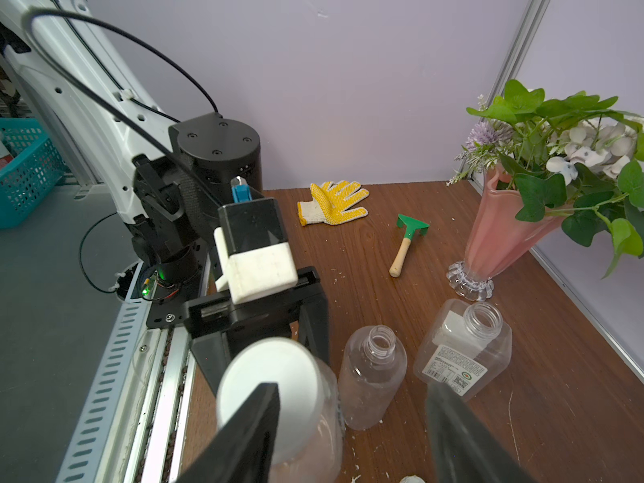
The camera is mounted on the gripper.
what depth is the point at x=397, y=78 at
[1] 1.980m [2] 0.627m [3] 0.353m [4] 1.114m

2

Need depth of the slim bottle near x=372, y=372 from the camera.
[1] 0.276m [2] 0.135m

1

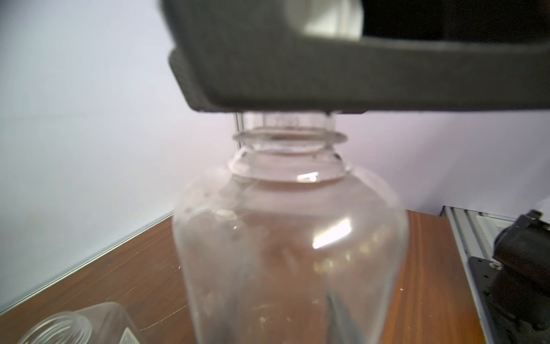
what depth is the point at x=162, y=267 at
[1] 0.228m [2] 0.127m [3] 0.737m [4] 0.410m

4

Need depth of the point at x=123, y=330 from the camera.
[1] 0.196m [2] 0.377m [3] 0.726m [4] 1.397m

1

